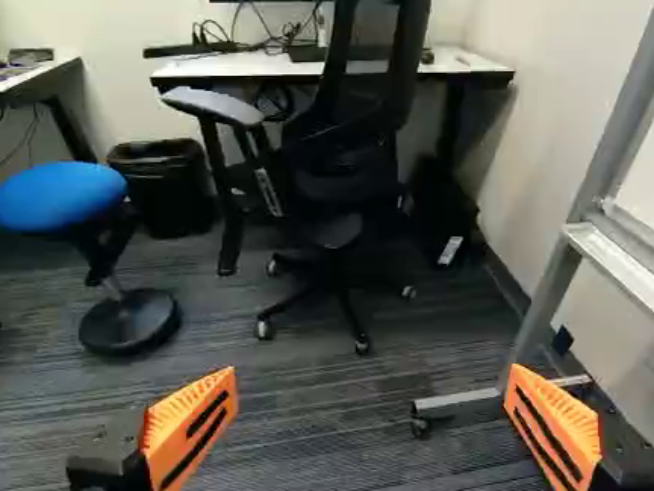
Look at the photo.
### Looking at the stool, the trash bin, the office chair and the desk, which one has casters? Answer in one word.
Chair

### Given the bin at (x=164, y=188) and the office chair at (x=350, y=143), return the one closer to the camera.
The office chair

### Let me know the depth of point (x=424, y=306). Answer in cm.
142 cm

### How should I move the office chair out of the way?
Hold it by the backrest or an armrest and roll it slowly on its casters, keeping clear of the desk and cables.

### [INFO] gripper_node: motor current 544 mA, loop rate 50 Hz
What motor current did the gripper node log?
The gripper node logged a motor current of 544 mA.

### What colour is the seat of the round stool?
Bright blue

